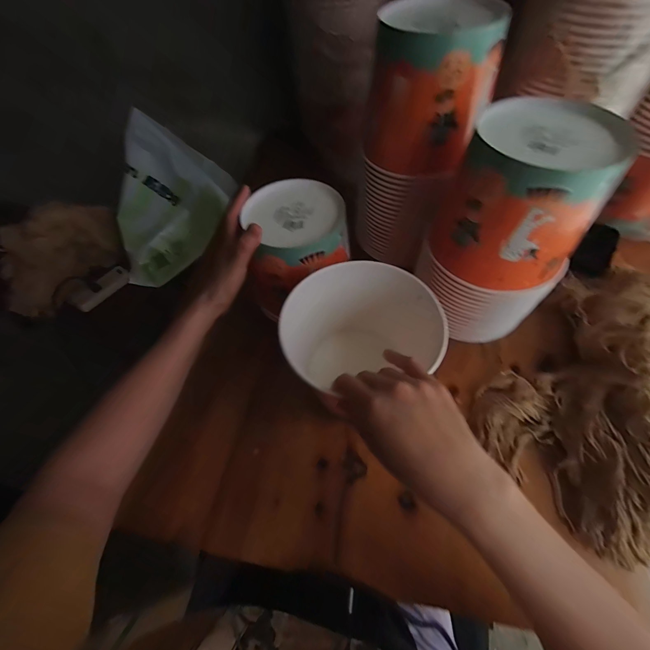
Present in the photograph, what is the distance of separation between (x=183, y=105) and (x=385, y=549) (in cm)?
90.5

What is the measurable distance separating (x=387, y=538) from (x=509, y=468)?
0.516ft

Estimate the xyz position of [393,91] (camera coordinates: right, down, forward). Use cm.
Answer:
(7.5, -25.4, 33.0)

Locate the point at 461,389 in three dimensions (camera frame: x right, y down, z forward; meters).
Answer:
(0.181, 0.085, 0.402)

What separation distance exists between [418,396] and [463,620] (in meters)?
0.491

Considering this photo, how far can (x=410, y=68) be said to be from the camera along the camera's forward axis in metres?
0.303

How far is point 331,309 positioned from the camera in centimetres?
38.4

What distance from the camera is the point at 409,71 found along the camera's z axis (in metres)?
0.305

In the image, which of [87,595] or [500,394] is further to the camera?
[500,394]

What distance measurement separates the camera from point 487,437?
35.8 cm

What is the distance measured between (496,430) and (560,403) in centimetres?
8.6

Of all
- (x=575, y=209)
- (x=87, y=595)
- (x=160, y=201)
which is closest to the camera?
(x=87, y=595)

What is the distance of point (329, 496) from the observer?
349 millimetres

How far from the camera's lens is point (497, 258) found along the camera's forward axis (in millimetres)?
310

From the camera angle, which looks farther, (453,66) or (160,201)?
(160,201)

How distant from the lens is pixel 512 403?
1.197ft

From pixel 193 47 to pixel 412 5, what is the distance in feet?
1.750

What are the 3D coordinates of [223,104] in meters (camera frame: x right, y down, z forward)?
(-0.239, -0.521, 0.717)

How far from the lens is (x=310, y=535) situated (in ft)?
1.076

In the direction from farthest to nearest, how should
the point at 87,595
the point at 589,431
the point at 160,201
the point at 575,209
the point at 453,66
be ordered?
the point at 160,201, the point at 589,431, the point at 453,66, the point at 575,209, the point at 87,595

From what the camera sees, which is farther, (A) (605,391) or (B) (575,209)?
(A) (605,391)

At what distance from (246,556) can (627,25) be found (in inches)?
26.27

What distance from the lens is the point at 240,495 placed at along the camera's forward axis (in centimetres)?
35.5
